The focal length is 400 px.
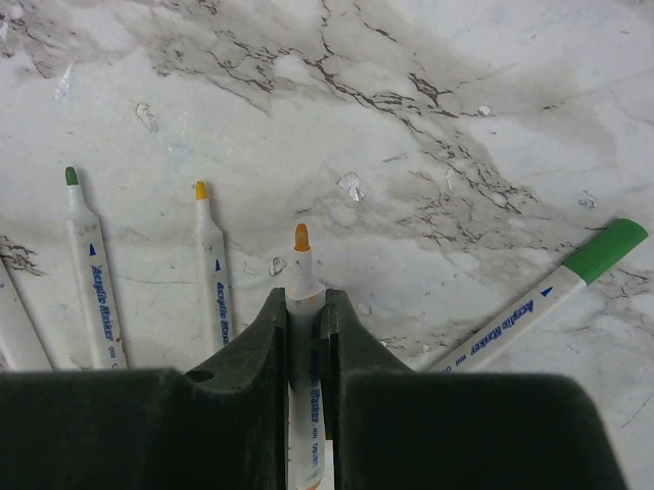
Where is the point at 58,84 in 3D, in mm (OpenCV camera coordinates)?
(-106, -64, 157)

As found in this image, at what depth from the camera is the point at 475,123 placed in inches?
6.24

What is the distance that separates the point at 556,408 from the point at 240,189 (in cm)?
14.7

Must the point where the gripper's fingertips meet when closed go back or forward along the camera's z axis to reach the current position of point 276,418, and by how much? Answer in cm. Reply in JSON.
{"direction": "back", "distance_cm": 6.3}

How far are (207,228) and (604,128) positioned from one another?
16.3 centimetres

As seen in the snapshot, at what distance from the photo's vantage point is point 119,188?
164 mm

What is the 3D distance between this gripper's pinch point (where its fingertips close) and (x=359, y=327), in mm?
48

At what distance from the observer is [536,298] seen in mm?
165

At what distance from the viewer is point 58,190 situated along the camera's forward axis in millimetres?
165

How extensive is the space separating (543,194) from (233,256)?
0.13 meters

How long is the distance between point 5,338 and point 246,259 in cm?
11.1

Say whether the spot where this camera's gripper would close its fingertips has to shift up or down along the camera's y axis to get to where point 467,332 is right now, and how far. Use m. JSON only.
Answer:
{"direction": "down", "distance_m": 0.019}

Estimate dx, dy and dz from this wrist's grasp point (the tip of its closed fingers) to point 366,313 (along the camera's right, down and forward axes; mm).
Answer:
(23, 11, 25)

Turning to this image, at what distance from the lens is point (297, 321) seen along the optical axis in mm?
126

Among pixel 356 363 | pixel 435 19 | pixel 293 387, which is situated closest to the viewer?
pixel 356 363

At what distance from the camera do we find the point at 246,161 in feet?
0.53

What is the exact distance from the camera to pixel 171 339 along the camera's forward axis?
0.18 meters

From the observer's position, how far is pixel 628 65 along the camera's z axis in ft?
0.51

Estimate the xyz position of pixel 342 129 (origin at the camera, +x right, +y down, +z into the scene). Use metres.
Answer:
(0.006, -0.047, 0.159)

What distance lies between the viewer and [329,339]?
0.318 feet

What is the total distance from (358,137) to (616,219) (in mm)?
112

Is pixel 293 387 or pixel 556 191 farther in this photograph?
pixel 556 191

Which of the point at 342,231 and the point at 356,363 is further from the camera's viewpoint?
the point at 342,231

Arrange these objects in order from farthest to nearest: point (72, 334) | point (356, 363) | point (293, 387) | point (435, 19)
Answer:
1. point (72, 334)
2. point (435, 19)
3. point (293, 387)
4. point (356, 363)

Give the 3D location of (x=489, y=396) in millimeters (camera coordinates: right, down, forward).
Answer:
(13, 12, 33)

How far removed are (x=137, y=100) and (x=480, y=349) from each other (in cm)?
17.3

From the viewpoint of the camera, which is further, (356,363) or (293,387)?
(293,387)
